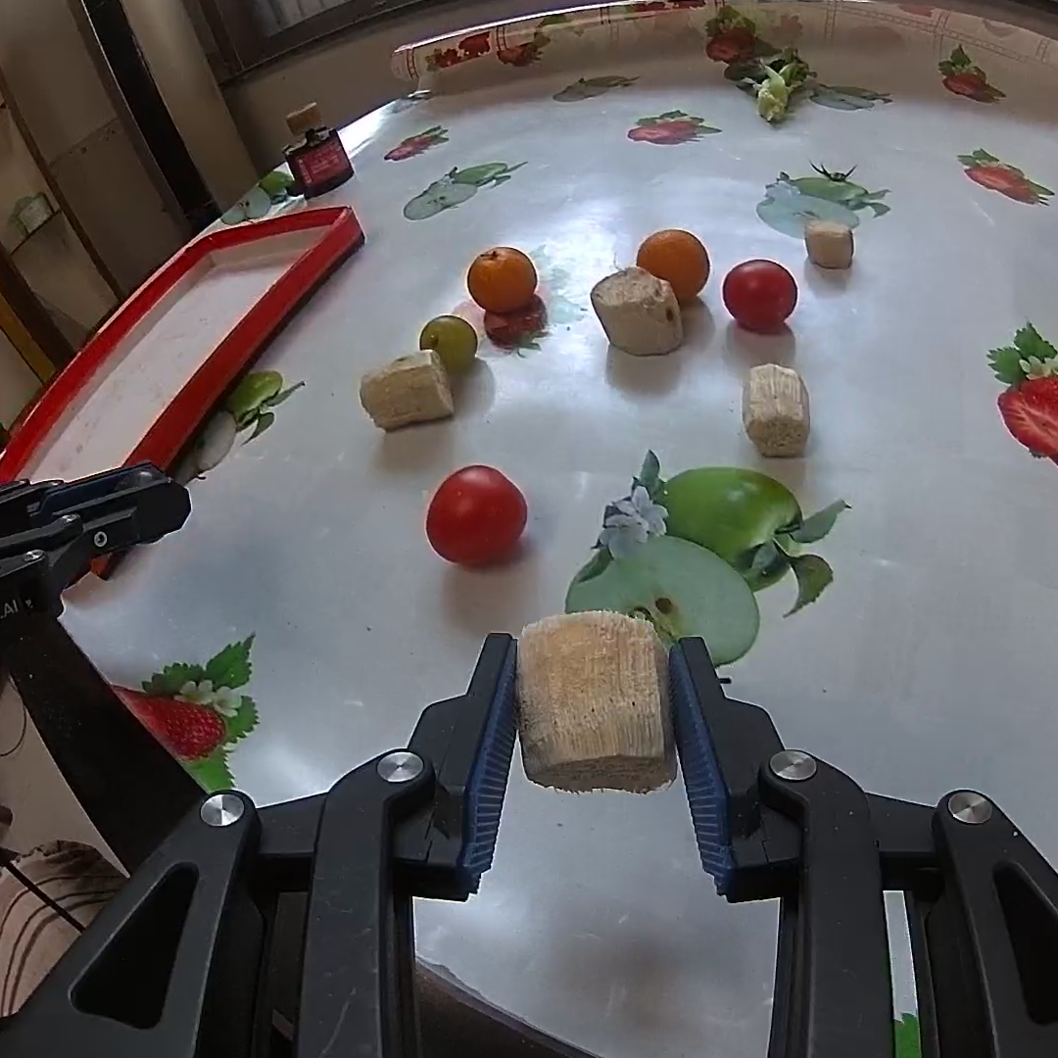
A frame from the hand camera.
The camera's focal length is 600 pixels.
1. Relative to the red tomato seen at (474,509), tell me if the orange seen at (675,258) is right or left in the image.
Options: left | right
right
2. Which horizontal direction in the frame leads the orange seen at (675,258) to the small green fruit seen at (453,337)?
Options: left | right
left
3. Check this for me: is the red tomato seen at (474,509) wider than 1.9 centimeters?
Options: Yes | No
Yes
